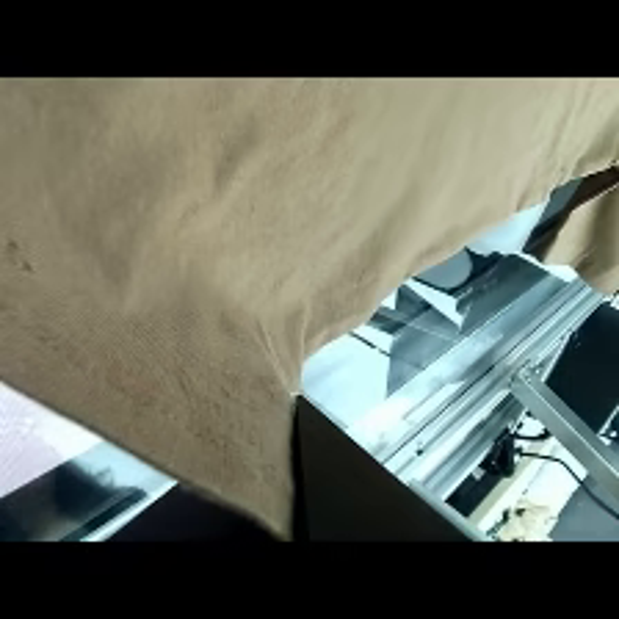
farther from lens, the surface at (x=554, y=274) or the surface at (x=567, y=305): surface at (x=567, y=305)
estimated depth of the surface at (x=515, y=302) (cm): 49
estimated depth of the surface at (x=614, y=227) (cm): 49
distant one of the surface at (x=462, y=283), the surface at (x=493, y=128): surface at (x=462, y=283)
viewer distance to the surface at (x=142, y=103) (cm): 13
